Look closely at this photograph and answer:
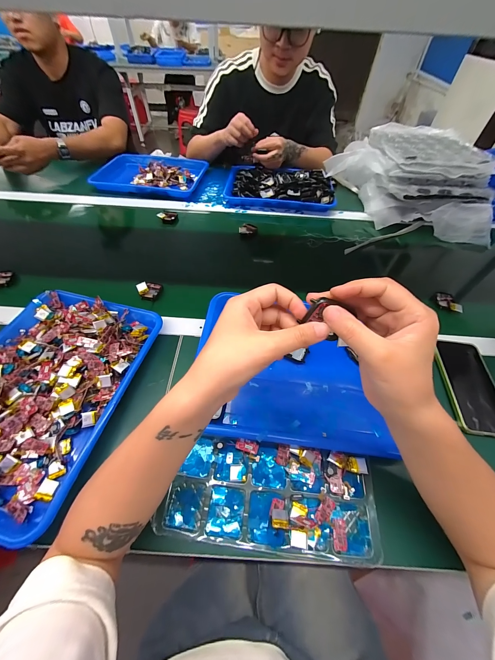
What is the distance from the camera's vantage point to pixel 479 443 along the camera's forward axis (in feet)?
1.240

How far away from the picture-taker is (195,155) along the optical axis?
0.876 m

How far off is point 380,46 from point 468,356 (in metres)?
2.541

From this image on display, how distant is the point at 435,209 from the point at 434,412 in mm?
657

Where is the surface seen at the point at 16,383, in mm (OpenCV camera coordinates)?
(-341, 79, 364)

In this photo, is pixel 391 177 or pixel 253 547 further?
pixel 391 177

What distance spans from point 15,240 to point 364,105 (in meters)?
2.689

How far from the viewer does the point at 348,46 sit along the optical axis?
70.24 inches

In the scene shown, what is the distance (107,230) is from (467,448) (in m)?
1.612

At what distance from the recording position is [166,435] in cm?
19.4

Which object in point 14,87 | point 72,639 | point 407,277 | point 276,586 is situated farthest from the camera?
point 407,277

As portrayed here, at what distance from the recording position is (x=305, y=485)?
0.311 metres

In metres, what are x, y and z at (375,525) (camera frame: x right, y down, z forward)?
(0.149, 0.228, 0.287)

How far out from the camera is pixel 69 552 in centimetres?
21.3

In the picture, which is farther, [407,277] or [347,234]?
[407,277]

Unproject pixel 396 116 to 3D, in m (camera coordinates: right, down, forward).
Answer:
(1.189, -1.707, 1.964)

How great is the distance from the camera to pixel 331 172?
745 mm

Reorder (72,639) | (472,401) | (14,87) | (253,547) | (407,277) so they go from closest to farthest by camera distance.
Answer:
(72,639) → (253,547) → (472,401) → (14,87) → (407,277)

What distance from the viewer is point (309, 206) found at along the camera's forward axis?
26.95 inches

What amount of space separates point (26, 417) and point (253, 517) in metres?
0.327

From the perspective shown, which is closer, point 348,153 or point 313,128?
point 348,153

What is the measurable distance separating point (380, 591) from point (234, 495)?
1.791 ft

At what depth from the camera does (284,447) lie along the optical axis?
1.071 ft
